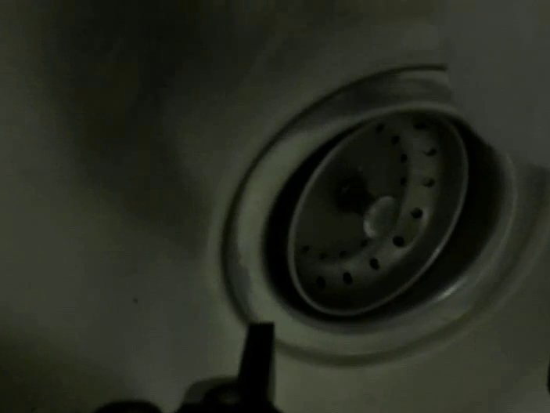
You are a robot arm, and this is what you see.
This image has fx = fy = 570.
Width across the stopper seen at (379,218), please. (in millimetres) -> Around 73mm.
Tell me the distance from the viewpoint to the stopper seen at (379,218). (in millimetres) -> Around 186mm.
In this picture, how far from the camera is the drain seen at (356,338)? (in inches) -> Around 8.5in.
